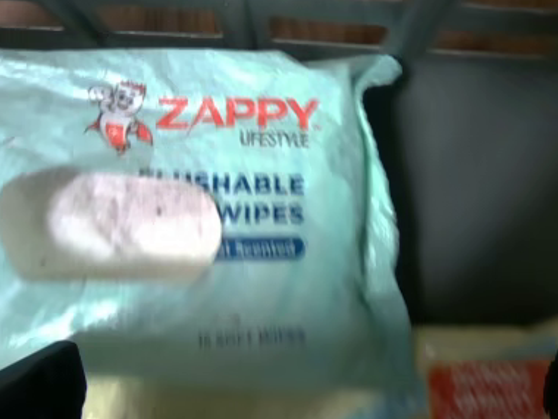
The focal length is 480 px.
**Question:** What distance is the spot at (85, 360) from the camera at in meters? Leave out the unit.
**Answer:** 0.103

**Question:** Say the depth of the spot at (244, 396). I need it in meters. Leave out the unit.
**Answer:** 0.107

**Question:** how far away is the spot at (137, 410) from the camera in this shot
I need it in meters. Leave out the unit.
**Answer:** 0.109

**Question:** how far between the spot at (554, 149) and the spot at (210, 147)
I need it in meters. Leave out the unit.
**Answer:** 0.087

**Question:** Depth reading at the spot at (106, 413) in meters? Leave out the unit.
**Answer:** 0.110

**Question:** How far does the camera sit from the spot at (210, 147) in meters? Leave out the unit.
**Answer:** 0.098

